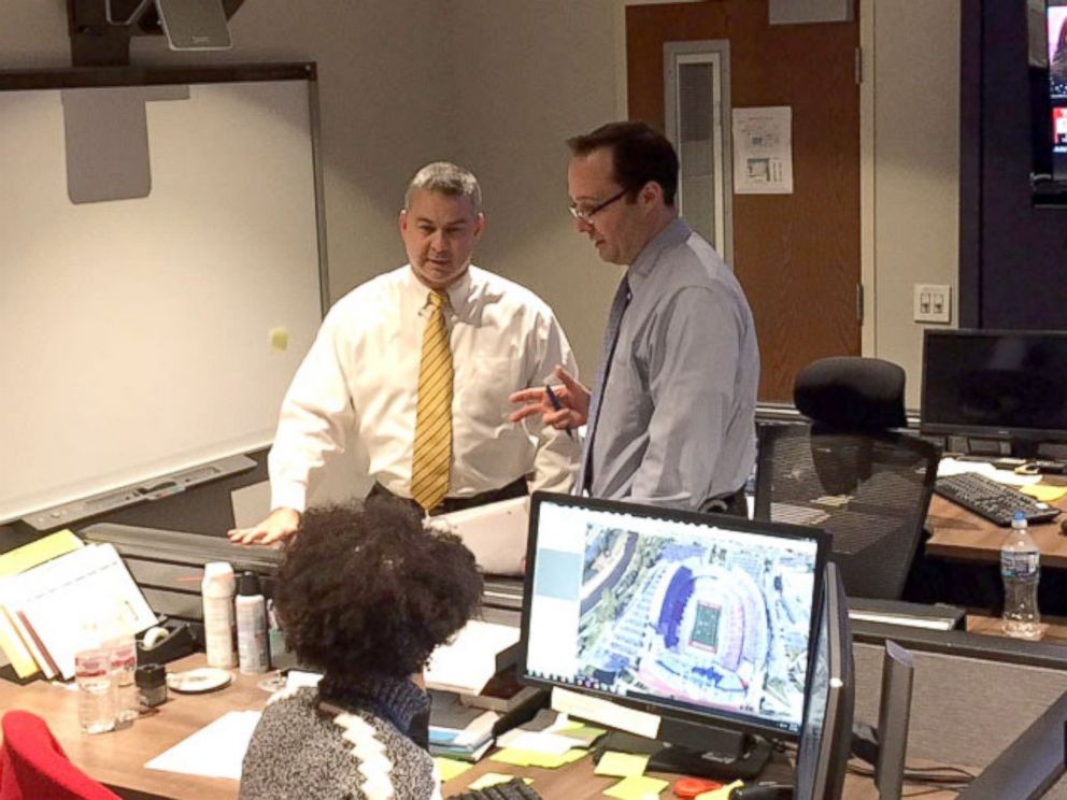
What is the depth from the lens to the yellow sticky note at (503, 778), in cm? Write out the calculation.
Opposite edges: (467, 785), (532, 779)
Real size across the view: about 9.7 cm
Size in pixels = sqrt((532 - 467)^2 + (785 - 779)^2) = 65 px
Focal length: about 1580 px
Distance = focal length * real size / size in pixels = 1580 * 9.7 / 65 = 235.8 cm
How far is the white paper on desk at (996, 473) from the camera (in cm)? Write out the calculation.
Opposite edges: (938, 466), (1042, 478)
Real size across the view: about 29.3 cm
Size in pixels = sqrt((1042 - 938)^2 + (478 - 466)^2) = 105 px
Distance = focal length * real size / size in pixels = 1580 * 29.3 / 105 = 440.9 cm
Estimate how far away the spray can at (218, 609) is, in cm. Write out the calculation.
Opposite edges: (217, 561), (219, 669)
Real size across the view: about 19.9 cm
Size in pixels = sqrt((219 - 217)^2 + (669 - 561)^2) = 108 px
Distance = focal length * real size / size in pixels = 1580 * 19.9 / 108 = 291.1 cm
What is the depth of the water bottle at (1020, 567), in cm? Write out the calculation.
Opposite edges: (1018, 511), (1022, 639)
Real size across the view: about 30.2 cm
Size in pixels = sqrt((1022 - 1018)^2 + (639 - 511)^2) = 128 px
Distance = focal length * real size / size in pixels = 1580 * 30.2 / 128 = 372.8 cm
